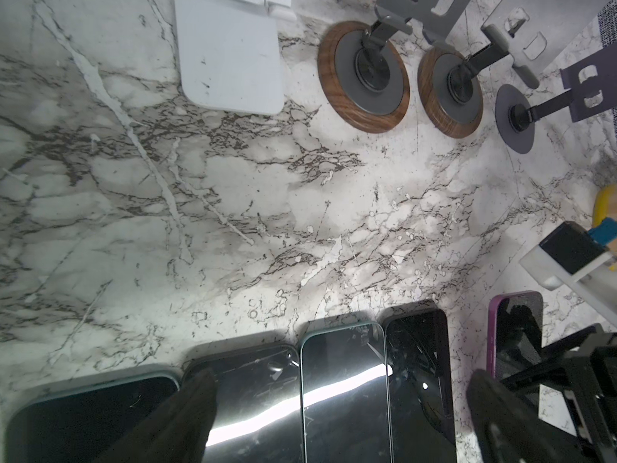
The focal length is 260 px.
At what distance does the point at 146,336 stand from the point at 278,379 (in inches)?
3.33

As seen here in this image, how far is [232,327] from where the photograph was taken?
0.181 meters

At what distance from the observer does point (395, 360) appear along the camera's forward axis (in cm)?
20.9

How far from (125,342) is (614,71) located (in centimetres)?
48.0

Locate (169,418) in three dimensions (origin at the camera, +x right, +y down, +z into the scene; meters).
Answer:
(-0.036, 0.046, 0.073)

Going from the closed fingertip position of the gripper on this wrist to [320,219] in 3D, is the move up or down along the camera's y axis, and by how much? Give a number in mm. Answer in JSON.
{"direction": "up", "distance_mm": 61}

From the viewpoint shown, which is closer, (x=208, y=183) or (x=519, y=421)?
(x=519, y=421)

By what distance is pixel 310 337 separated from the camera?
0.613ft

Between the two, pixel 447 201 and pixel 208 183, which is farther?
pixel 447 201

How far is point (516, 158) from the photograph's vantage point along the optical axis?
301mm

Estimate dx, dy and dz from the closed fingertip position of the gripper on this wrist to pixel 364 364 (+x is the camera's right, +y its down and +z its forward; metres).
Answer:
(0.034, 0.046, 0.107)

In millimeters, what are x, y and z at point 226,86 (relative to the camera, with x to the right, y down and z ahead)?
(-54, -93, 188)

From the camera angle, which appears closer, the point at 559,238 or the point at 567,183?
the point at 559,238

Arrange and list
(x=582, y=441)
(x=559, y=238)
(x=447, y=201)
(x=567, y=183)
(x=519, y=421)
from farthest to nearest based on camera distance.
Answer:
(x=567, y=183) > (x=447, y=201) > (x=559, y=238) > (x=582, y=441) > (x=519, y=421)

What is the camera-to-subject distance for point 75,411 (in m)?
0.146

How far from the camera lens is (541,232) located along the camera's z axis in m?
0.305

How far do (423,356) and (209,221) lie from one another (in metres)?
0.204

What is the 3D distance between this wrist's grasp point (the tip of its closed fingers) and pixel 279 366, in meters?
0.097

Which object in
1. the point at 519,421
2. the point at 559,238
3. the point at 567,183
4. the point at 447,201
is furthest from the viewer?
the point at 567,183

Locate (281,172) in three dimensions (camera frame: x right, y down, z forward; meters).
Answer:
(-0.019, -0.042, 0.202)

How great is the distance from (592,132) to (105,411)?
0.673 meters

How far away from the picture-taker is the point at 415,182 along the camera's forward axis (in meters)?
0.244

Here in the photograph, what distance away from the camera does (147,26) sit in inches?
7.23

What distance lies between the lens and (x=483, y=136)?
0.283 m

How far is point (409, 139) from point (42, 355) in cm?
29.3

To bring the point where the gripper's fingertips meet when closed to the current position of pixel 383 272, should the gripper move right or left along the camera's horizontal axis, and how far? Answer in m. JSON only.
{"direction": "right", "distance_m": 0.056}

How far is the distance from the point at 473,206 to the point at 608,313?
0.465 feet
